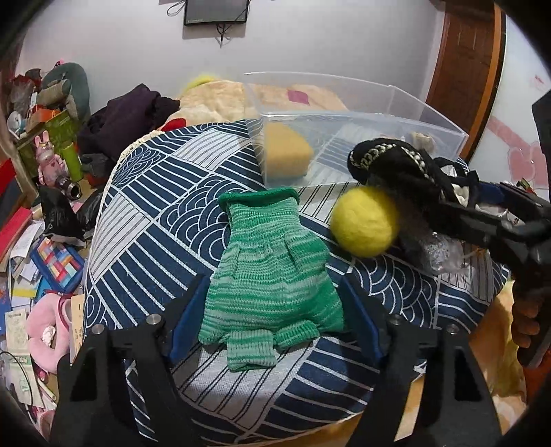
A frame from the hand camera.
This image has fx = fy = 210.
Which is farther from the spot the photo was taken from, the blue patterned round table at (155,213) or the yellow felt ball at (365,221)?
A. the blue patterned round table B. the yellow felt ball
A
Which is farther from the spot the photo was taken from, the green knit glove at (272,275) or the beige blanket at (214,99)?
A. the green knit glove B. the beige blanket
B
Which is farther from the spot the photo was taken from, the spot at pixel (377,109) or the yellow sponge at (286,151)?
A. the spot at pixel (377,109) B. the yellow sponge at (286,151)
A
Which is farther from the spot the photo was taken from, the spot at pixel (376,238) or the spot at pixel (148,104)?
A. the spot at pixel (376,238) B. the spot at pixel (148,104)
B
